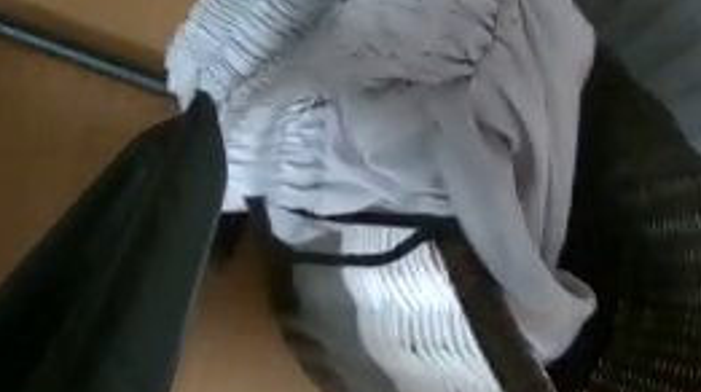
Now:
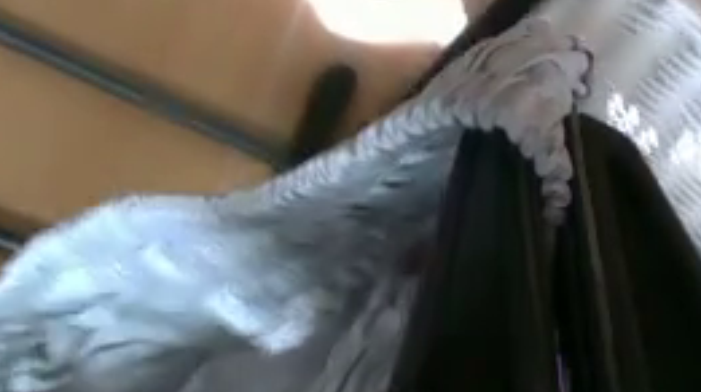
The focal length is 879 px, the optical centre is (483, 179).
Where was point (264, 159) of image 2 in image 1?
out of view
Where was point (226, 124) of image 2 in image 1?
out of view
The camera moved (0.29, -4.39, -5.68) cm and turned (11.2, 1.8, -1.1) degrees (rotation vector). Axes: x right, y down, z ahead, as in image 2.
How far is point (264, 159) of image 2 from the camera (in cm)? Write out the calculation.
In image 1: out of view, so can't triangulate
Depth by eye ≈ 75.6 cm
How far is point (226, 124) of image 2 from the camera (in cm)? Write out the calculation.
In image 1: out of view, so can't triangulate
Depth by eye ≈ 74.1 cm
